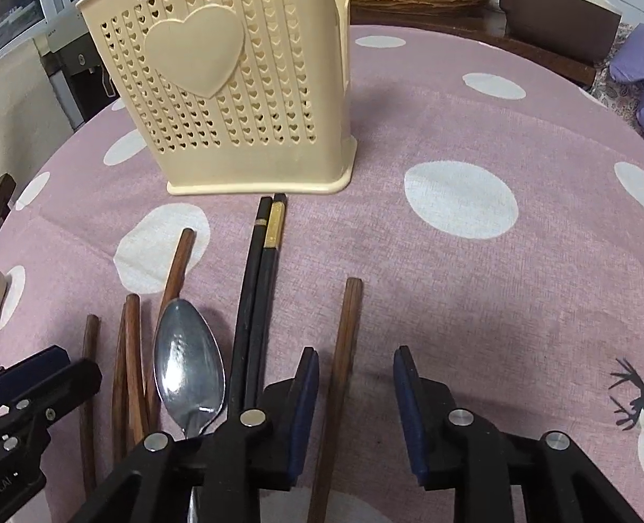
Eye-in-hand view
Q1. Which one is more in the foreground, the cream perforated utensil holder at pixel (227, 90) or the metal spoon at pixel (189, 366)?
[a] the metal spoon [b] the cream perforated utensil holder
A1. a

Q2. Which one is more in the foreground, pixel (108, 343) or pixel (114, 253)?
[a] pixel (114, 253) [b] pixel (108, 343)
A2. b

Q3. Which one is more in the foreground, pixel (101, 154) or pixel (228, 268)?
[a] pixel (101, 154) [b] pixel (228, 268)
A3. b

